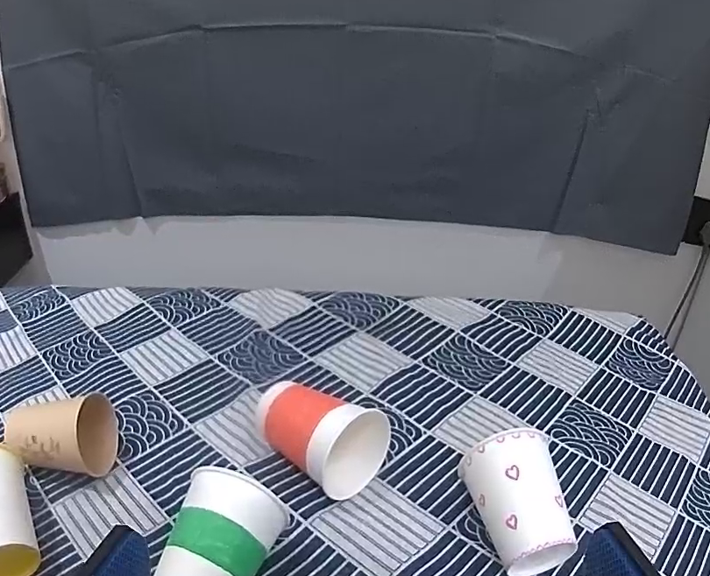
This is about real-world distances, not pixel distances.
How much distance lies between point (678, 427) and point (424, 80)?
0.56 m

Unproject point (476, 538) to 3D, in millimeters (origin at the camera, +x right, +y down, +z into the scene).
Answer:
(91, 183, 359)

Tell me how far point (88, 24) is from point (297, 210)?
466 mm

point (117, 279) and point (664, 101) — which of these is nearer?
point (664, 101)

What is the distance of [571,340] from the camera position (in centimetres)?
59.4

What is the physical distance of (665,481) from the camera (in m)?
0.41

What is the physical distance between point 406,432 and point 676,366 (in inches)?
13.87

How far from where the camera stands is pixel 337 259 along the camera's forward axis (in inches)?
35.15

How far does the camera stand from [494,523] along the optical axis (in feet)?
1.08

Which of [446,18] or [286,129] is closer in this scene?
[446,18]

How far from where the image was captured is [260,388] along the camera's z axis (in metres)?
0.50

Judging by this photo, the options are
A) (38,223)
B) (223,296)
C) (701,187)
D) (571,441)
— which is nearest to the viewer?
(571,441)

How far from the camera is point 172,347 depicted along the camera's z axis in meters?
0.55

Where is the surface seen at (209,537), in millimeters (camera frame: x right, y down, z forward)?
(-88, 146, 287)

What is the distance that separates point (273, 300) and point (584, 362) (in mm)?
368

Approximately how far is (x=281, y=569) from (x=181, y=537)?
3.24 inches

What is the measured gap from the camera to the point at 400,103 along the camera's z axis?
756 mm

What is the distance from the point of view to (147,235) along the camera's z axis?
87.8 centimetres

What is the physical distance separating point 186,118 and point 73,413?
54.6 cm

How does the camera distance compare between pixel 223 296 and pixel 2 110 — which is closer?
pixel 223 296

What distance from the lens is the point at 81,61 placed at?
0.72m

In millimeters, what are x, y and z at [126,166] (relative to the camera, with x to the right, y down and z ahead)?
(-369, -210, 815)

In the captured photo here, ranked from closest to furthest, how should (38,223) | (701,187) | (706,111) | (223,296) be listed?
(223,296), (706,111), (701,187), (38,223)
